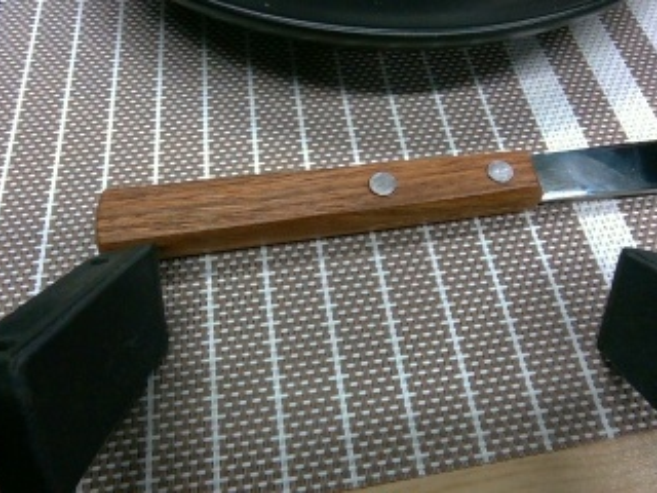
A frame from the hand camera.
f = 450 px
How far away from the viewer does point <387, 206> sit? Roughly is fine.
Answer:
0.10 metres
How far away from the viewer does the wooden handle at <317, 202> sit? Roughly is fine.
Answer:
0.10 metres
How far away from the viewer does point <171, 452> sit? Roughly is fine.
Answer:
0.09 metres
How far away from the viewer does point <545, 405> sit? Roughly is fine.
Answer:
0.09 metres
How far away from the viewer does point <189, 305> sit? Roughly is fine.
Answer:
0.10 metres
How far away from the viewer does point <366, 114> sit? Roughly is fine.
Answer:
0.12 metres
